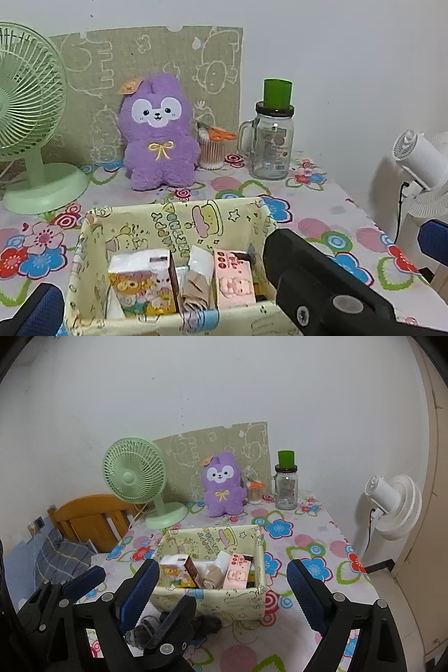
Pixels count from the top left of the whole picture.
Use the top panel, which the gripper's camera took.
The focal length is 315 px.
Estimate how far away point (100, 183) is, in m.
0.59
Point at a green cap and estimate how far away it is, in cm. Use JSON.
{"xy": [278, 94], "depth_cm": 52.9}
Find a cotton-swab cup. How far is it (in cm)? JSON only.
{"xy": [213, 147], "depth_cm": 61.6}
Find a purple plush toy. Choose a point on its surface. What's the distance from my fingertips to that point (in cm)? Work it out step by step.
Where the fingertips would meet: pixel (191, 278), depth ≈ 13.1 cm
Purple plush toy: pixel (157, 132), depth ≈ 54.7 cm
Ahead = object depth - fingertip depth = 54.7 - 13.1 = 41.6 cm
Right of the fingertips ≈ -6.1 cm
Down from the fingertips ≈ -14.9 cm
Straight-line distance = √(ahead² + right² + down²) = √(41.6² + (-6.1)² + (-14.9)²) = 44.6 cm
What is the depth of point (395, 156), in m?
0.68
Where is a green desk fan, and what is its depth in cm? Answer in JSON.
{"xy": [5, 111], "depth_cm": 37.2}
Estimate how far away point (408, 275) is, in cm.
36.0
